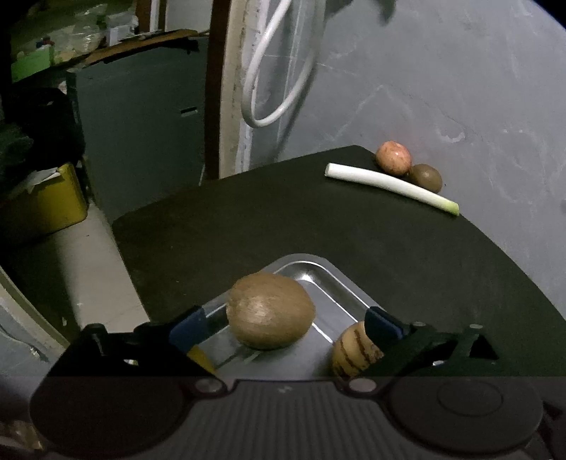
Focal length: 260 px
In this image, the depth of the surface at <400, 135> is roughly 17.3 inches.
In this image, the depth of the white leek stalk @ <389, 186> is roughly 14.9 inches.
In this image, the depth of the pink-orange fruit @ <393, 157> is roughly 16.1 inches.
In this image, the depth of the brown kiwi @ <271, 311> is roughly 6.8 inches.
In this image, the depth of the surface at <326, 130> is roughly 22.3 inches.
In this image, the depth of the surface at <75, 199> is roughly 40.9 inches.
